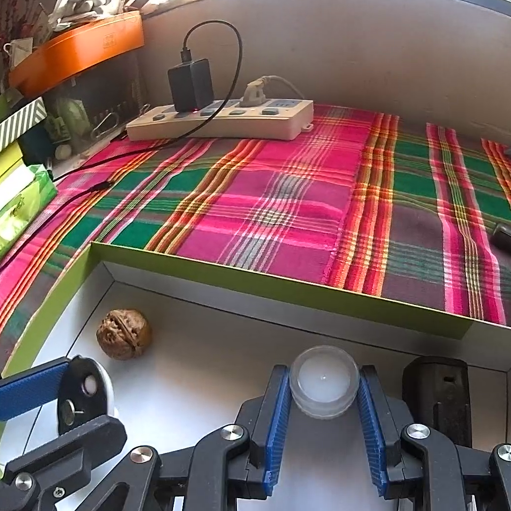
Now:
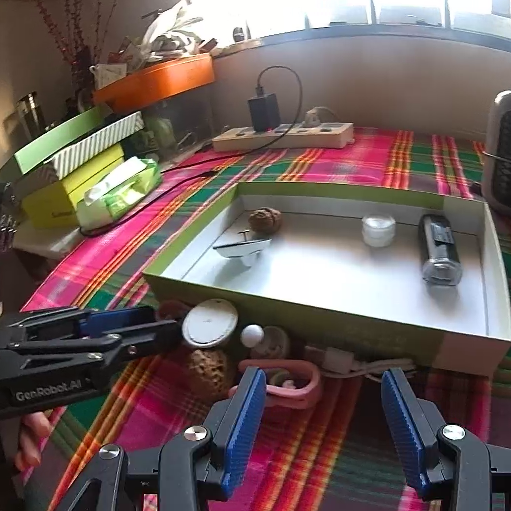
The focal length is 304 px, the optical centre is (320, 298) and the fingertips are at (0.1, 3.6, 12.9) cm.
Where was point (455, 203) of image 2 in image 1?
[486, 333]
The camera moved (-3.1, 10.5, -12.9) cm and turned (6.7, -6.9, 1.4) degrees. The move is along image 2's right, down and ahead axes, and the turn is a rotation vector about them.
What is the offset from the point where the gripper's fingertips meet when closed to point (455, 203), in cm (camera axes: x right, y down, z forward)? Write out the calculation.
Match in image 1: (486, 333)
Lens distortion: too large to triangulate
Estimated depth ~ 23.0 cm
Right of the camera ~ 11.4 cm
Down from the camera ~ -8.0 cm
From the fingertips = (right, down, depth) - fingertips = (11.4, -8.0, 23.0) - (0.1, 3.6, 12.9) = (11.3, -11.6, 10.1) cm
Between the fingers? no
